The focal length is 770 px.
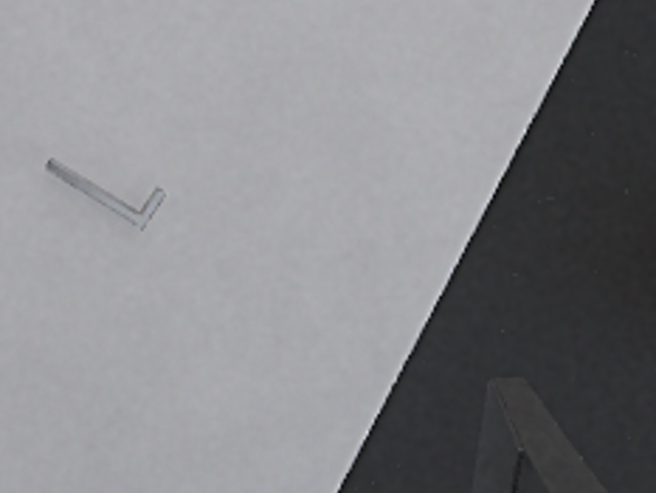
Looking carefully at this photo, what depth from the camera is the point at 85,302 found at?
1.193ft

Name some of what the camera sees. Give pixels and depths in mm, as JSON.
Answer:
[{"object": "hex key", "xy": [105, 195], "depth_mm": 347}]

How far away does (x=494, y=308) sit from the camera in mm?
1323

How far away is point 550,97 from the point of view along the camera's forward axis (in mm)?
1242

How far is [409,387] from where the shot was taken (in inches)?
51.94

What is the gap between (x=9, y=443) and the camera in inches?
14.64

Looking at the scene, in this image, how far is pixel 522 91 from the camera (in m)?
0.40

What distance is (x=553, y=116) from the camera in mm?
1253
